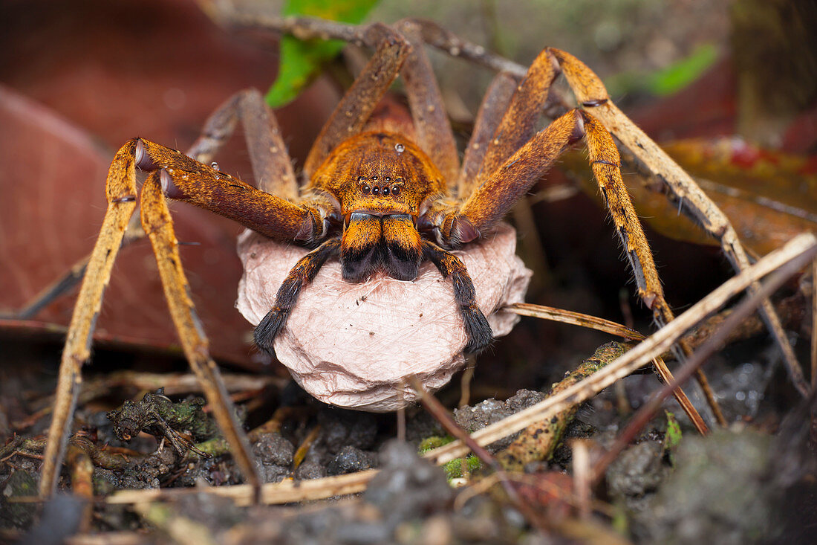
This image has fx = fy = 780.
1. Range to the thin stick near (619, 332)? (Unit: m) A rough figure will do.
Roughly 0.05 m.
